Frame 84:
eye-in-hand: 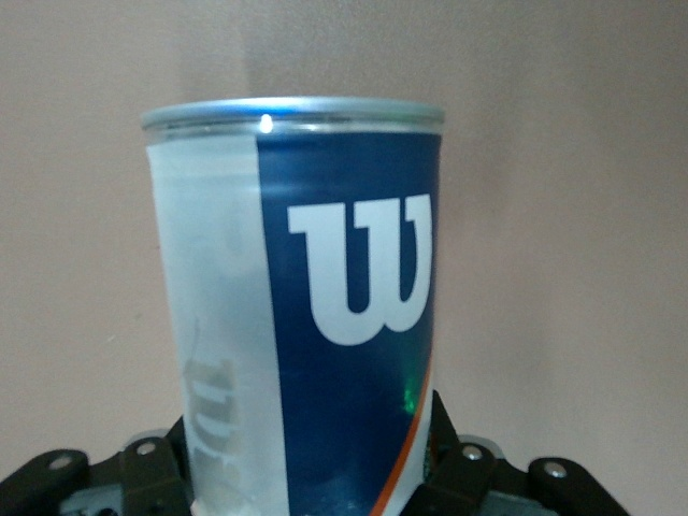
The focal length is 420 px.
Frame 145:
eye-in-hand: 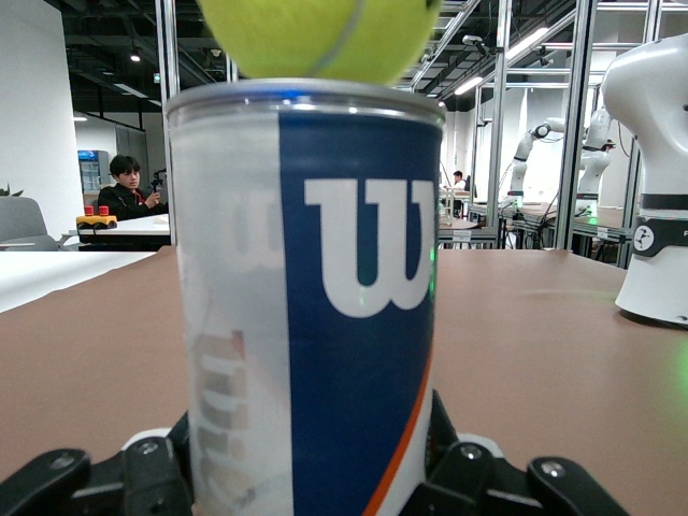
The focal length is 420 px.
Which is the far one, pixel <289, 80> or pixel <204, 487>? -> Pixel <204, 487>.
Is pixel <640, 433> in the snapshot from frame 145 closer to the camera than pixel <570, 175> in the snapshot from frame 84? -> No.
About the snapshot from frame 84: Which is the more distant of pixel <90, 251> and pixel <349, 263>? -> Pixel <90, 251>.
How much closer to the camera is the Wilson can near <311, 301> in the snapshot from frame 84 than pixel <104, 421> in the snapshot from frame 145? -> 25.3 cm.
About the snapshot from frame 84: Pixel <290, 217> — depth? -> Roughly 8.3 cm.
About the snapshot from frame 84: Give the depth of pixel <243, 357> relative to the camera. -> Roughly 9.1 cm.
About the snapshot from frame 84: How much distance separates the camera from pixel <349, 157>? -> Roughly 8.2 cm.
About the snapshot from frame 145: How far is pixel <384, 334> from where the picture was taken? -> Roughly 9.5 cm.
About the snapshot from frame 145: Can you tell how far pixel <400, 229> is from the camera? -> Roughly 9.3 cm.
